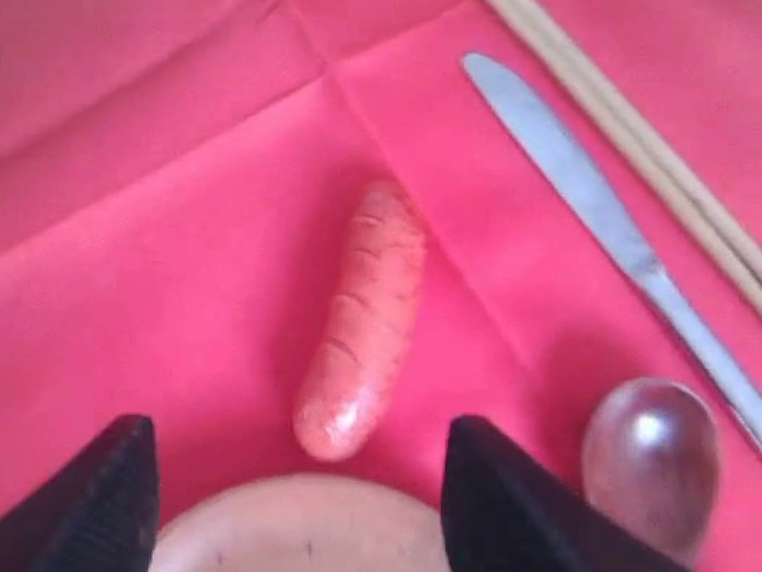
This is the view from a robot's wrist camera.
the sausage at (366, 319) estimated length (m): 0.09
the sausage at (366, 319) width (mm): 27
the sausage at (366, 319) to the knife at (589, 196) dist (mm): 94
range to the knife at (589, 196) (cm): 25
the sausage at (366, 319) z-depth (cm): 22
